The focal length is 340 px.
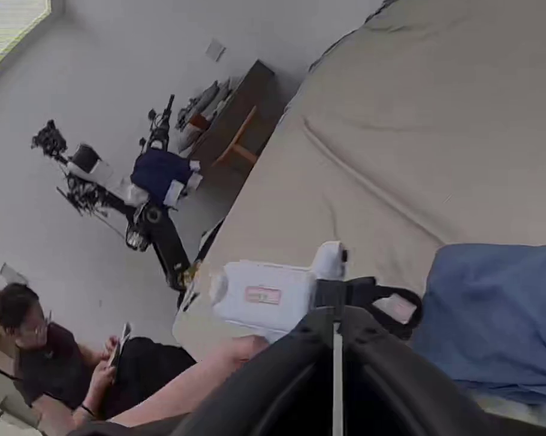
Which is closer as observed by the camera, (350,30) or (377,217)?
(377,217)

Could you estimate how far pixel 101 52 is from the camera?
2.360m

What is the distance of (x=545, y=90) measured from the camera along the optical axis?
325 millimetres

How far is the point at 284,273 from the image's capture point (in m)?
0.318

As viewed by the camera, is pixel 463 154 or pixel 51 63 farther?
pixel 51 63

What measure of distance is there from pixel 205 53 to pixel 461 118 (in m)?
1.929

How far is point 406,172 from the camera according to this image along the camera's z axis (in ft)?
1.699

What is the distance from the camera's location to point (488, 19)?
50.6 cm

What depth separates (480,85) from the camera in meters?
0.451

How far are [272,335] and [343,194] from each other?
1.285ft

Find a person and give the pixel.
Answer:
(53, 353)

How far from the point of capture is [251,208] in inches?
45.56

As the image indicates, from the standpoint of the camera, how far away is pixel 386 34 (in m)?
0.983

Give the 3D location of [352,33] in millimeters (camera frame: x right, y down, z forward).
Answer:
(347, -855, 1391)

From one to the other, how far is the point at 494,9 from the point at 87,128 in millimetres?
2549

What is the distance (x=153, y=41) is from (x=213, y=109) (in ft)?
2.452

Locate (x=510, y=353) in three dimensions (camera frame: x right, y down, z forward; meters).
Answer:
(0.192, 0.123, 0.227)

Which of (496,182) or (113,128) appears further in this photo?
(113,128)
